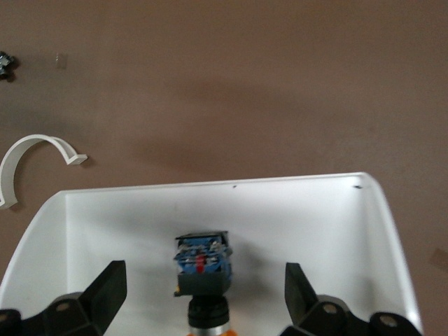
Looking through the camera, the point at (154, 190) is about 0.210 metres away.
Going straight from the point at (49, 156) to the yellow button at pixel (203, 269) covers 0.449 metres.
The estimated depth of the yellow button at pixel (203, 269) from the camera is 0.178 metres.
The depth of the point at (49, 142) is 0.489 metres.
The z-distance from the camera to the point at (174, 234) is 0.211 metres.
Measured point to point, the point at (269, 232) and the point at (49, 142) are 0.465 metres apart.
